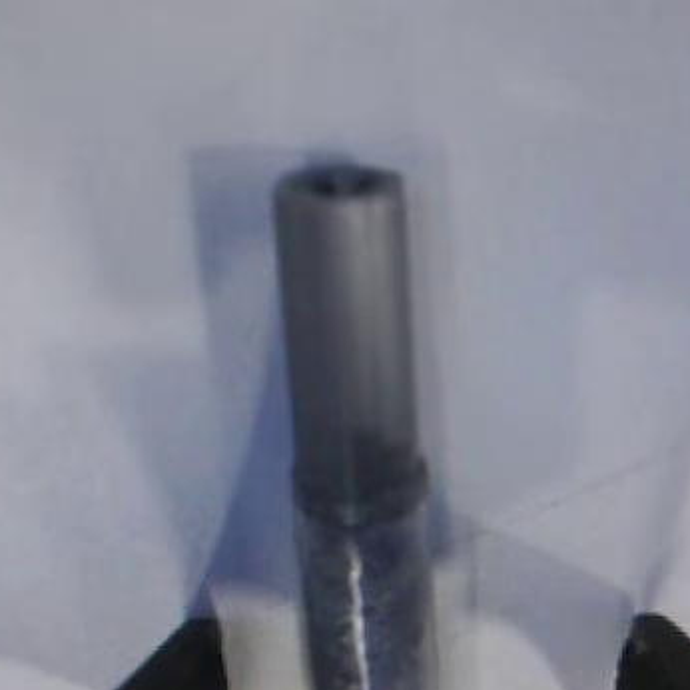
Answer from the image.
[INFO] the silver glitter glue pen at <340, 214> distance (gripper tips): 58 mm
